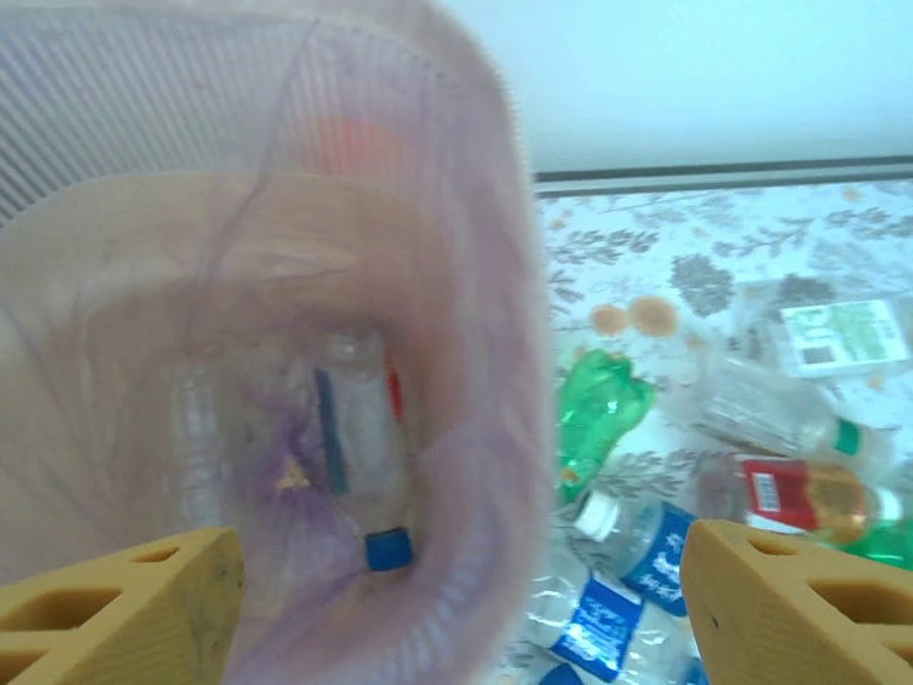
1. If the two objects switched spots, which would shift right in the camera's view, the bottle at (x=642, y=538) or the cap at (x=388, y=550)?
The cap
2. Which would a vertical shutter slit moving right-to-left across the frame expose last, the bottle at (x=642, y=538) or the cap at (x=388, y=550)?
The cap
